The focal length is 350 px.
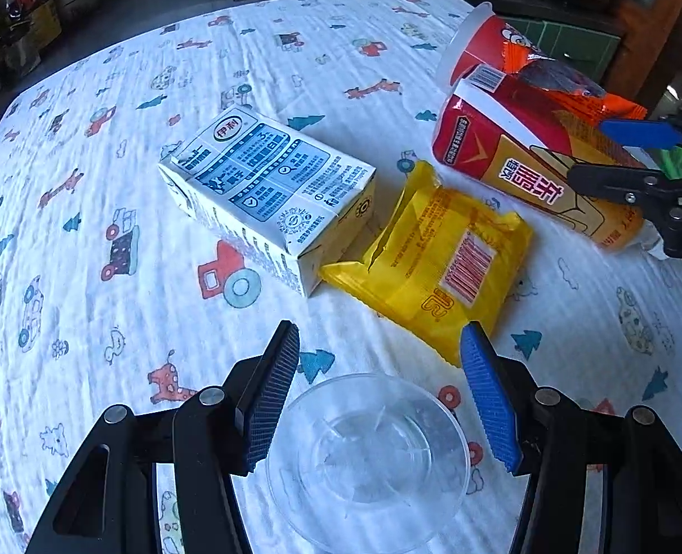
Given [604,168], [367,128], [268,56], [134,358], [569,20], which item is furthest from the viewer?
[569,20]

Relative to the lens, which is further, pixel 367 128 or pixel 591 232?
pixel 367 128

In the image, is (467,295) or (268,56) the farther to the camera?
(268,56)

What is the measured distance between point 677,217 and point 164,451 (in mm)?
190

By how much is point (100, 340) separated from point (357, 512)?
16.3 cm

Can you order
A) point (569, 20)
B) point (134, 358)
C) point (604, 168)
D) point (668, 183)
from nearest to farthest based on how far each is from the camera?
point (668, 183) < point (604, 168) < point (134, 358) < point (569, 20)

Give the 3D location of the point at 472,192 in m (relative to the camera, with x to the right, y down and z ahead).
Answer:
(0.087, -0.055, 0.213)

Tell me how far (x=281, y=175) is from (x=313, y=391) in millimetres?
106

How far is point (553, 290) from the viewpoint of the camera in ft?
0.588

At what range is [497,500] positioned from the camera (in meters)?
0.129

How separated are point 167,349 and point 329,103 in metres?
0.215

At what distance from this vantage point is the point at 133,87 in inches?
11.13

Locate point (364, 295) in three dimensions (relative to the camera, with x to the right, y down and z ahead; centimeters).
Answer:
(1.0, 0.8, 15.3)

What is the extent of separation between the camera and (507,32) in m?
0.194

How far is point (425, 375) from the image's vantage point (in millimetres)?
160

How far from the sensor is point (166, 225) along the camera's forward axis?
0.658 feet

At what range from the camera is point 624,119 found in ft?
0.486

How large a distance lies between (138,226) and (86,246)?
46mm

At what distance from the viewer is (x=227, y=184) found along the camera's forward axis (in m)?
0.166

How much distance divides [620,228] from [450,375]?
0.456 ft

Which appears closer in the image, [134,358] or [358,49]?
[134,358]

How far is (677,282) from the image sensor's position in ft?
0.583

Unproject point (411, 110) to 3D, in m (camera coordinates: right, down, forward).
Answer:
(0.055, -0.133, 0.253)
